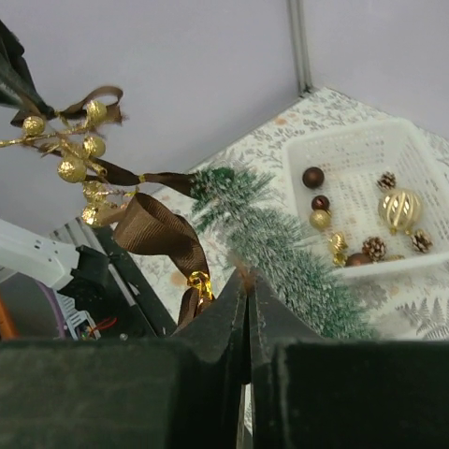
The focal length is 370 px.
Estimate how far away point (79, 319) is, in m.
0.715
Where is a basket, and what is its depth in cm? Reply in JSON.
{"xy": [353, 154], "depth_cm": 78.5}
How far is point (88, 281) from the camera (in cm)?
59.6
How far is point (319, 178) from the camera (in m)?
0.763
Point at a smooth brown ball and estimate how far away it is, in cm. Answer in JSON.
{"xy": [313, 178], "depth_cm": 76.1}
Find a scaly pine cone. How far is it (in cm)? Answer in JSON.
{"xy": [373, 247], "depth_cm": 62.9}
